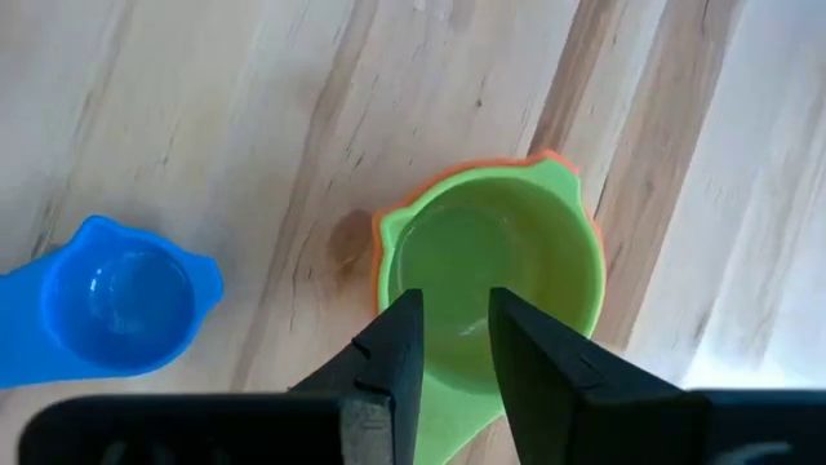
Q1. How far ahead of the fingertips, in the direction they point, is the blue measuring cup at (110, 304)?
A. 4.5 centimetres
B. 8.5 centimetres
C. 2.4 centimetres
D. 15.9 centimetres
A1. A.

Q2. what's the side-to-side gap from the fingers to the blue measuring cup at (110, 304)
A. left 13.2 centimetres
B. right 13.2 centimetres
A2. A.

